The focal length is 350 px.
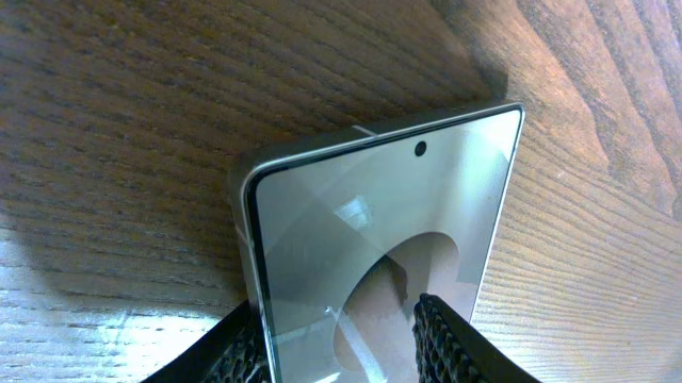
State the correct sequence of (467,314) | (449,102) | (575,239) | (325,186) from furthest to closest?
(575,239)
(467,314)
(449,102)
(325,186)

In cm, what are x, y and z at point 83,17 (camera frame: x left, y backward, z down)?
(4.0, -5.3, -2.7)

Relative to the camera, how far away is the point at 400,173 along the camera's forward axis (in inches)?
3.03

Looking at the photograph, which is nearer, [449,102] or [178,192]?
[178,192]

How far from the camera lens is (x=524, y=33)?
92 millimetres

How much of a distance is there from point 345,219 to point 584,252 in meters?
0.146

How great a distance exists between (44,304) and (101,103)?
44 millimetres

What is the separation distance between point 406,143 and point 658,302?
0.949 feet

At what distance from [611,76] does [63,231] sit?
0.158m

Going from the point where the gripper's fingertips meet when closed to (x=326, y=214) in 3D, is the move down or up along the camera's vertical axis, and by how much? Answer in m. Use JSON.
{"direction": "up", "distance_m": 0.029}

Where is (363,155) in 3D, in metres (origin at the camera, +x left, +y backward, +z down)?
(-0.004, -0.070, -0.007)

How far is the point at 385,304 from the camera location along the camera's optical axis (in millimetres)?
94

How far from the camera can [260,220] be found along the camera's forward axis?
6.4cm

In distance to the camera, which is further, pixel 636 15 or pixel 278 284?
pixel 636 15

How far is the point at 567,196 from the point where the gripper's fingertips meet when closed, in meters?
0.103

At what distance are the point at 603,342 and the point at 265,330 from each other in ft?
0.858

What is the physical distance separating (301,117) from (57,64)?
42 millimetres

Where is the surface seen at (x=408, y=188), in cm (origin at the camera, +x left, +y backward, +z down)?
(-1.5, -8.0, -0.1)

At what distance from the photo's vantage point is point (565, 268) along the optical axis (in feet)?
0.532

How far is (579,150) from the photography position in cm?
12.5

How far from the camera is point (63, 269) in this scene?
6.8 centimetres

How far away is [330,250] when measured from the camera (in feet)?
0.250

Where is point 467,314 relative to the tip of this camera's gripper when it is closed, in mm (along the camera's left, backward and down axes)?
(-44, -27, 10)

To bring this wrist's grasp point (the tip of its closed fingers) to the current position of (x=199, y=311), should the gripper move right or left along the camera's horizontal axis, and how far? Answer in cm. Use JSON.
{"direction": "left", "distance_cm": 3.5}

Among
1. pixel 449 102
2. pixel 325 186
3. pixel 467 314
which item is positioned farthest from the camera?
pixel 467 314

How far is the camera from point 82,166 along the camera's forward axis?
6.1cm

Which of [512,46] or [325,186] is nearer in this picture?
[325,186]
